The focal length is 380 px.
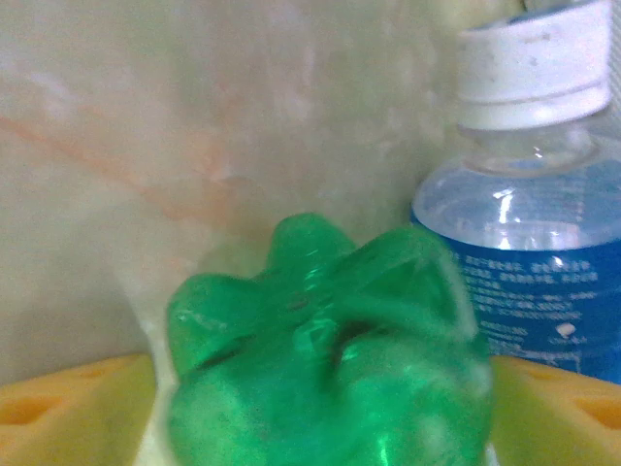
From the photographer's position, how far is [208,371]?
0.067 m

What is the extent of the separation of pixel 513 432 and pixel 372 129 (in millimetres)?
80

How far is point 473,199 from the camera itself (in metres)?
0.090

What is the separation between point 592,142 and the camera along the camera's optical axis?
0.279 ft

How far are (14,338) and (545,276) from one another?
10.8 cm

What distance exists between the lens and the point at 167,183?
83mm

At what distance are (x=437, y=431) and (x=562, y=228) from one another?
48 mm

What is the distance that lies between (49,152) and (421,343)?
7.6cm

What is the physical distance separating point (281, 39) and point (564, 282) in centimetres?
8.1

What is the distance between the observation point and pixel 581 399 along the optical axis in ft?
0.224

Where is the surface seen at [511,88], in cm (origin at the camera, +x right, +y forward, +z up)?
(4.1, 7.7, 2.9)

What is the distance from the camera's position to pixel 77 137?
0.071 m

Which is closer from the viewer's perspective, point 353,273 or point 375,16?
point 353,273

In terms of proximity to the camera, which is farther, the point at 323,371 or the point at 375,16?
the point at 375,16

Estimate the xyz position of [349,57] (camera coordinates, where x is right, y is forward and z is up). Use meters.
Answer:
(0.010, 0.098, 0.045)

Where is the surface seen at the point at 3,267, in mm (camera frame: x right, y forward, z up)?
(-58, 71, -7)

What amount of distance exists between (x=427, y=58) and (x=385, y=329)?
0.084 m

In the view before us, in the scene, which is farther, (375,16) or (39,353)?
(375,16)

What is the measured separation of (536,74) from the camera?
0.244 feet

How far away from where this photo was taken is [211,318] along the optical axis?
7.2cm

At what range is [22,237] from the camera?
7.1 centimetres
